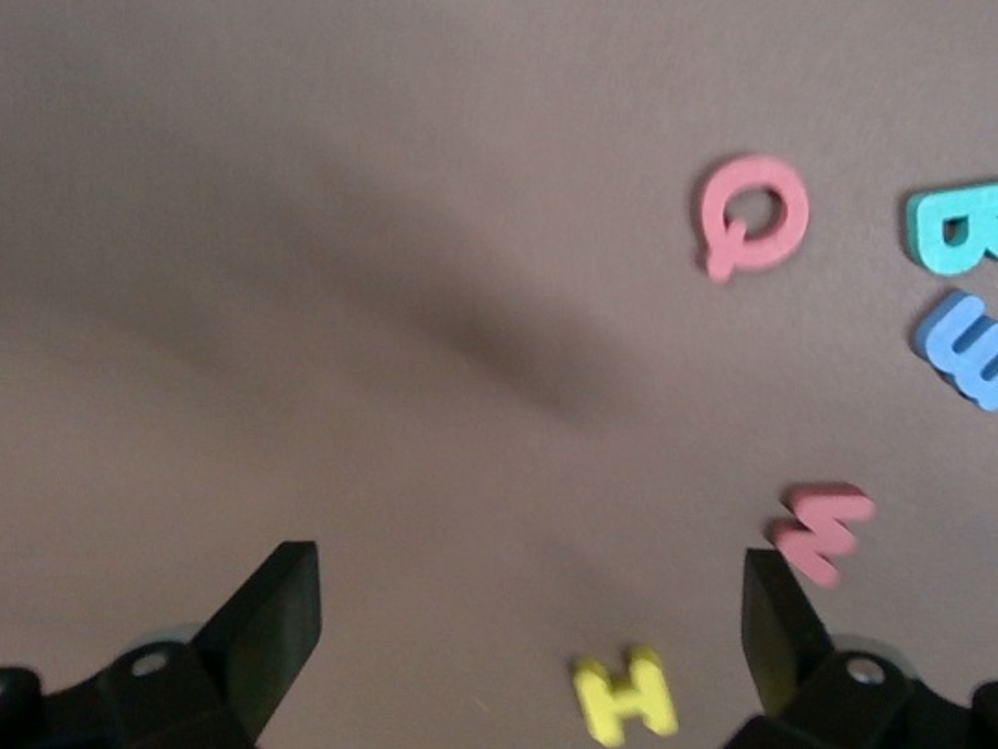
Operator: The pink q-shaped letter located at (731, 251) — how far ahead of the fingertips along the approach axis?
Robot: 5.9 cm.
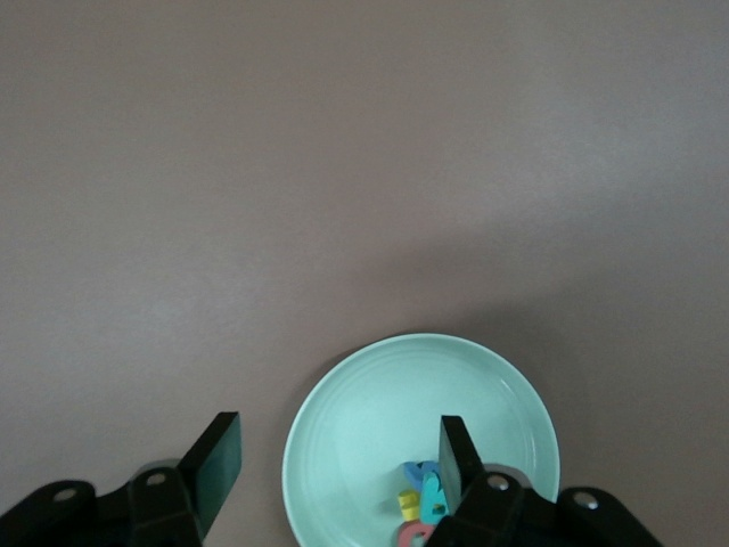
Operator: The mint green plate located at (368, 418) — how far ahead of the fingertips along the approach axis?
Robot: 16.6 cm.
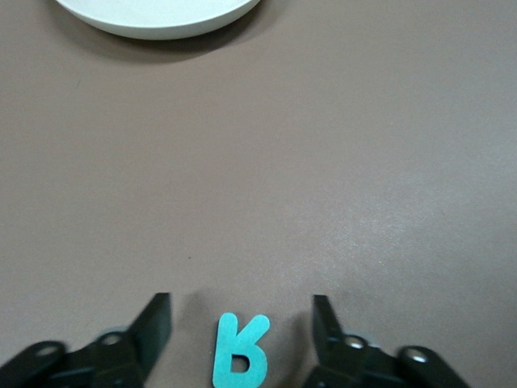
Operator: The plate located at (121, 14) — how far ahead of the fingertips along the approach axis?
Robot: 11.2 cm.
